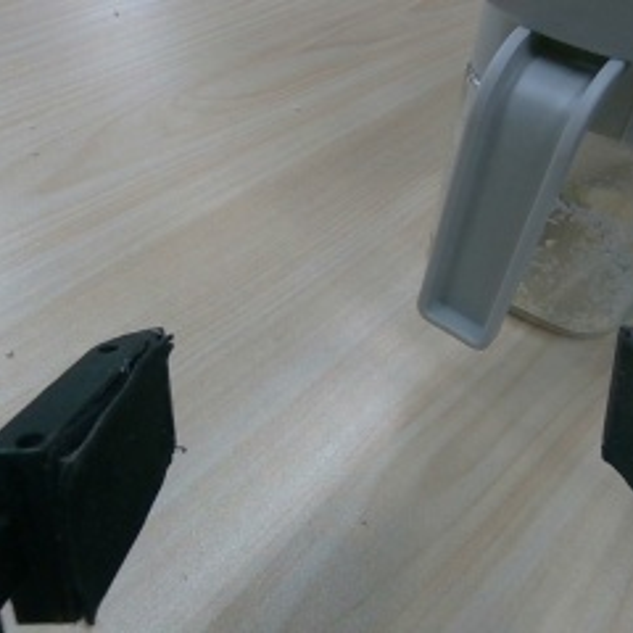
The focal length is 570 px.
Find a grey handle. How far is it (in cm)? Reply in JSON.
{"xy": [544, 85], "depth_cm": 11.2}
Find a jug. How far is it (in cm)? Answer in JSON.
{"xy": [589, 114], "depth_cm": 10.8}
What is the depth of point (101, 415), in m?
0.07
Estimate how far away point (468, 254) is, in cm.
13.8
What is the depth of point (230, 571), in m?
0.13
